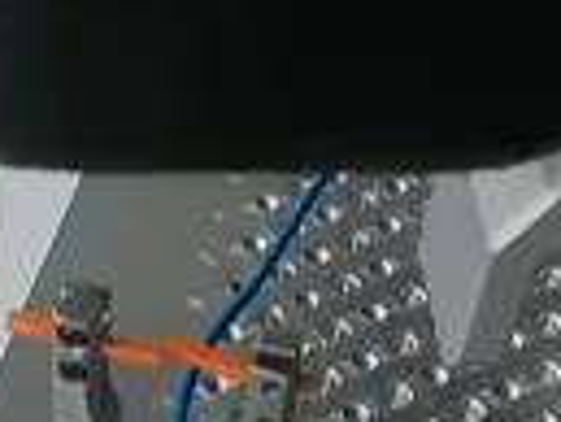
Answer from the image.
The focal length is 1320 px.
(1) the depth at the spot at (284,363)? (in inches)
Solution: I'd estimate 6.5 in.
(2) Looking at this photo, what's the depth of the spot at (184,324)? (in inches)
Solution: Estimated at 15.4 in.
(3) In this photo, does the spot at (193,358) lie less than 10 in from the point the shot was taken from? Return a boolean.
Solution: True
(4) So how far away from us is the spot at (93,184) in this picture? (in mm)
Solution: 432 mm or so.
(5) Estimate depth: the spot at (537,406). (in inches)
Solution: About 15.0 in.
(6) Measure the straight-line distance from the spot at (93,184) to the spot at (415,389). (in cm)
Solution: My estimate is 12.7 cm.
